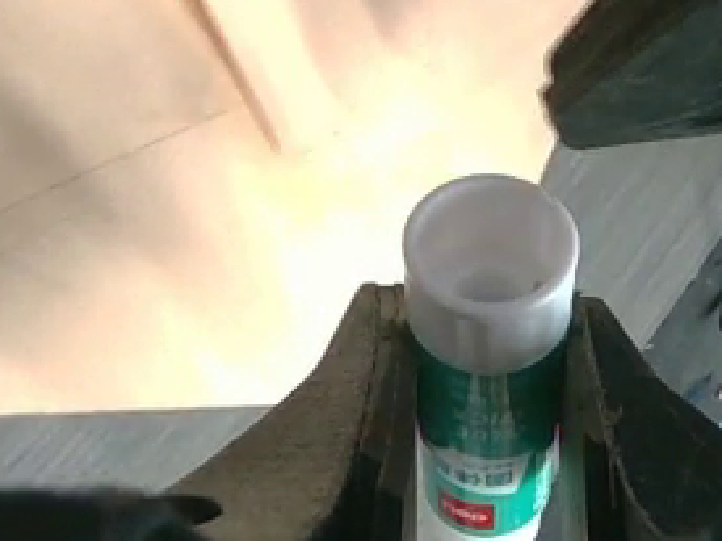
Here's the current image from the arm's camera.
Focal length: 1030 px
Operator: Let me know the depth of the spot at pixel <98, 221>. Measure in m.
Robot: Around 0.164 m.
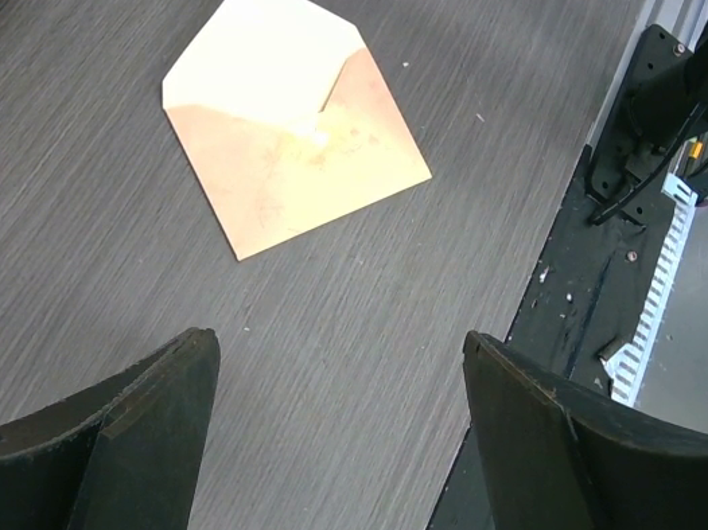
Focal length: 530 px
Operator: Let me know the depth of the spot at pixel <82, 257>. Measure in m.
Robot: Around 0.316 m.
